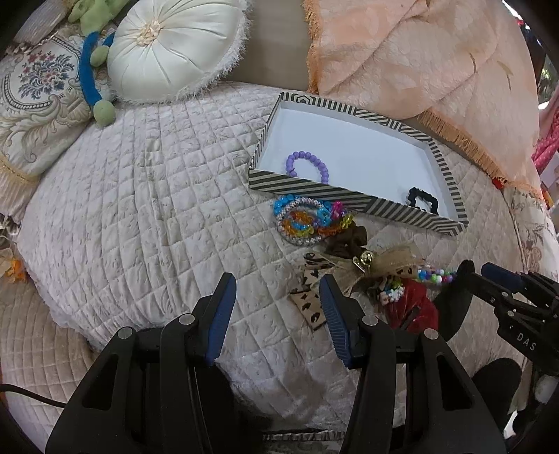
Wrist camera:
Q: Tell me: the point at [137, 277] or the point at [242, 66], which is nearer the camera?
A: the point at [137, 277]
Q: Tell me: the point at [217, 143] or the point at [251, 236], which is nearer the camera?
A: the point at [251, 236]
Q: Tell me: the point at [194, 348] or the point at [440, 321], which is nearer the camera?
A: the point at [194, 348]
Q: How far is the point at [242, 66] located from the point at [242, 352]?
A: 61.3 cm
Q: Compute the depth of the point at [242, 352] in camera coordinates.
A: 17.4 cm
Q: Determine the distance from the point at [251, 236] to the point at [217, 143].
A: 17.7 cm
